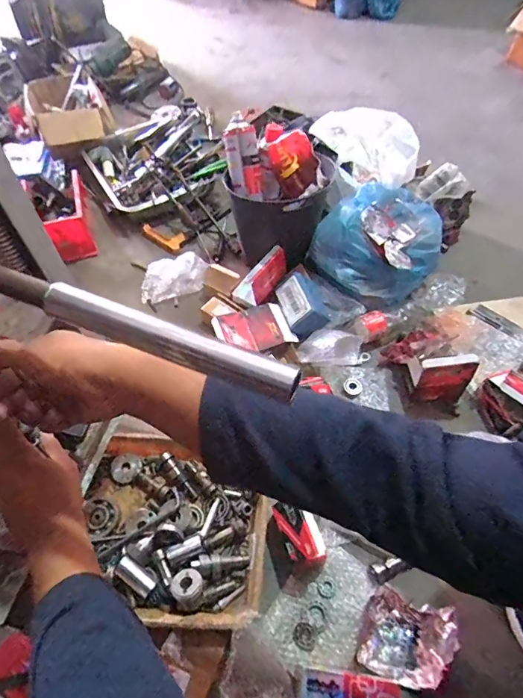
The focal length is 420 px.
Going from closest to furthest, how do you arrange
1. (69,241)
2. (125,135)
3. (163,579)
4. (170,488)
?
(163,579) < (170,488) < (69,241) < (125,135)

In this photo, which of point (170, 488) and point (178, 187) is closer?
point (170, 488)

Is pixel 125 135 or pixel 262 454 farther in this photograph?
pixel 125 135

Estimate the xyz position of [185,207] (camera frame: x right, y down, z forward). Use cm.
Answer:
(-20.3, -37.4, 112.6)

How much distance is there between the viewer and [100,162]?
124.5cm

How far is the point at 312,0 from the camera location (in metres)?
1.971

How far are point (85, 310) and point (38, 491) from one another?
0.817ft

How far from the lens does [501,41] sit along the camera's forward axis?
1.552 m

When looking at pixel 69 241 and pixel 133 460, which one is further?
pixel 69 241

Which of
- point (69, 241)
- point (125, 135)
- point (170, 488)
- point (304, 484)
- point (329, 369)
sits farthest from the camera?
point (125, 135)

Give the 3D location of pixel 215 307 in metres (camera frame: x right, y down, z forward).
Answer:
(-0.103, -0.091, 0.946)

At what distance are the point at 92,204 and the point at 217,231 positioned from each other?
0.376 m

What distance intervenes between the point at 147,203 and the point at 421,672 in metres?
1.127

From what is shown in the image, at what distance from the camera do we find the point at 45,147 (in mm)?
1214

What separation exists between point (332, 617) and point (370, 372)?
0.460 meters

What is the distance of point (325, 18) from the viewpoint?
2001 mm

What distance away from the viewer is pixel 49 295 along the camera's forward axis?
0.291 metres

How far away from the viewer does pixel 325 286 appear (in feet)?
3.130

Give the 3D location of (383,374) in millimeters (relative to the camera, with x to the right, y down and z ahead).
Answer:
(257, 54, 889)

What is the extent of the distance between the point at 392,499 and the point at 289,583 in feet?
1.446

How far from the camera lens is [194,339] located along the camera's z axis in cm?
27.4

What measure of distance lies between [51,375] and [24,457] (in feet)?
0.442

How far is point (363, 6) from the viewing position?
1924 millimetres
